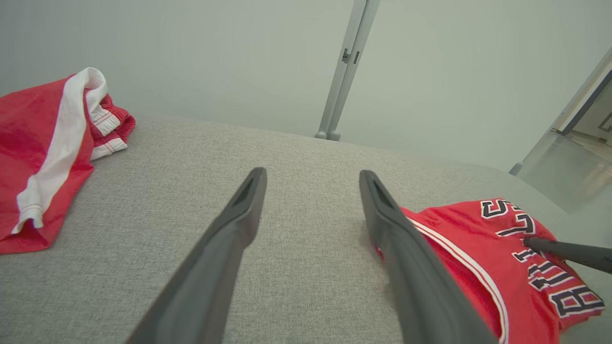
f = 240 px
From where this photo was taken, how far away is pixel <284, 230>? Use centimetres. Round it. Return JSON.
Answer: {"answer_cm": 23}
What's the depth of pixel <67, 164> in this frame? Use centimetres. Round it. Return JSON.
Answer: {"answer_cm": 22}
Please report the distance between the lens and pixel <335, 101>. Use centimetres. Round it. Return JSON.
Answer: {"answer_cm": 73}
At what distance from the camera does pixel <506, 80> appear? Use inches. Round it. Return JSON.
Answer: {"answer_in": 31}
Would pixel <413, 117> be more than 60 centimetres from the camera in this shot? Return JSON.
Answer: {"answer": true}
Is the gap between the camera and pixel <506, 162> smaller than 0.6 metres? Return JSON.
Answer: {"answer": false}
